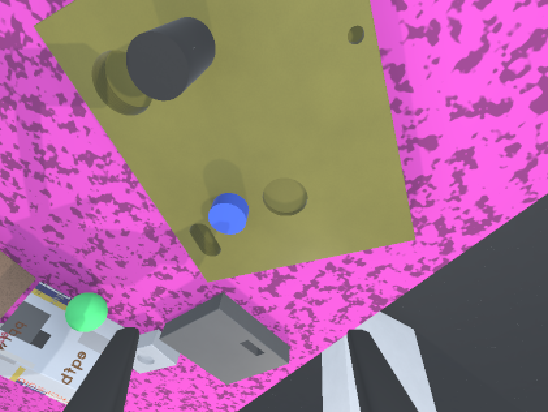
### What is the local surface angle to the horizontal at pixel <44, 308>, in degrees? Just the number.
90

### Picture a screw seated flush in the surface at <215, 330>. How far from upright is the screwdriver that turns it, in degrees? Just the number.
0

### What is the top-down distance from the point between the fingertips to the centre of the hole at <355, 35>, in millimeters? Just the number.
86

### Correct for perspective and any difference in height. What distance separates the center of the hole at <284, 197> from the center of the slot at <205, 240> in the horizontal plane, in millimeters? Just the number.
75

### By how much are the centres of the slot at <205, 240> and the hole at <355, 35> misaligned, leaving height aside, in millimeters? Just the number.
170

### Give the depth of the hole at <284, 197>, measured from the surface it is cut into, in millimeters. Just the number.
5

